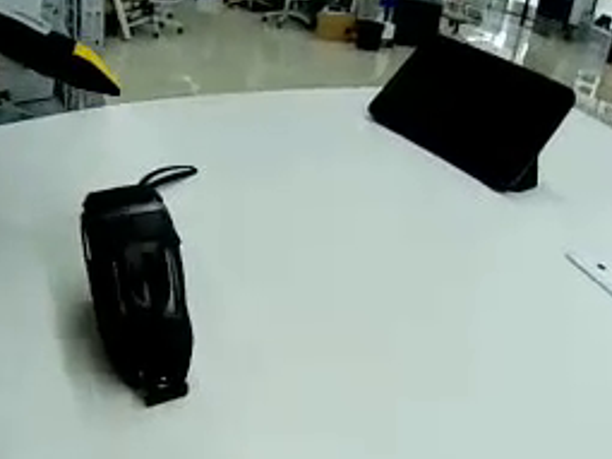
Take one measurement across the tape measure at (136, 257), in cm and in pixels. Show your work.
True size: about 10.7 cm
Edge pixels: (135, 390), (138, 183)
Size in pixels = sqrt((138 - 135)^2 + (390 - 183)^2) = 207 px
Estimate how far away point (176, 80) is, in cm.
304.2
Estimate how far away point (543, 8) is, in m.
4.873
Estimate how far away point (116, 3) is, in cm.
372.8
